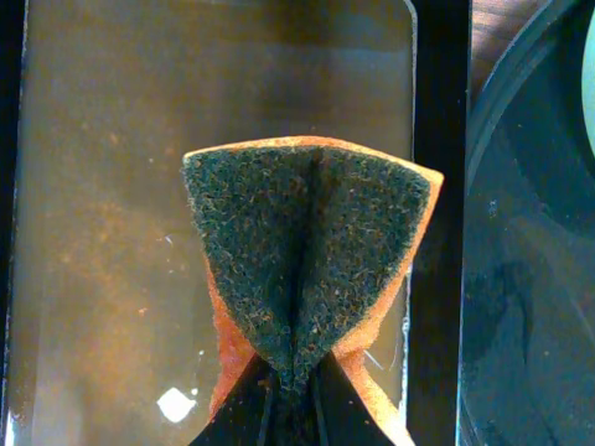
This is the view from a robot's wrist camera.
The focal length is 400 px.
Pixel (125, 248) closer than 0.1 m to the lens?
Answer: No.
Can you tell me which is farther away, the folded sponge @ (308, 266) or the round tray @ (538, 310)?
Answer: The round tray, it's more distant.
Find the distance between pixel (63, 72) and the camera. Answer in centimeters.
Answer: 17.0 cm from the camera.
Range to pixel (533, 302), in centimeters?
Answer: Looks like 19.4 cm.
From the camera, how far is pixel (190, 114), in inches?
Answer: I'd estimate 7.0 in.
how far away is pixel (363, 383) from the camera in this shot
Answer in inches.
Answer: It's roughly 3.3 in from the lens.
